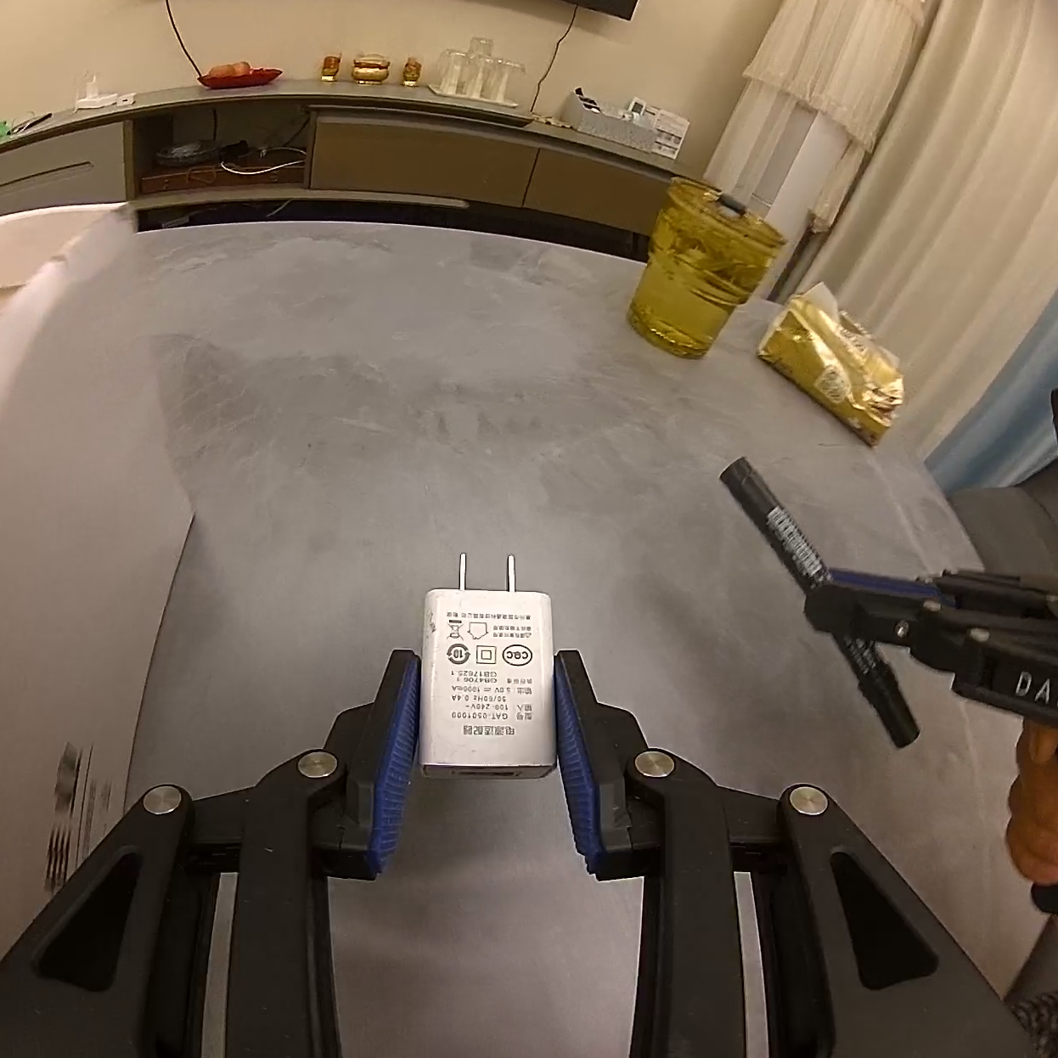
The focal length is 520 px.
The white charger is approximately 0.029 m in width.
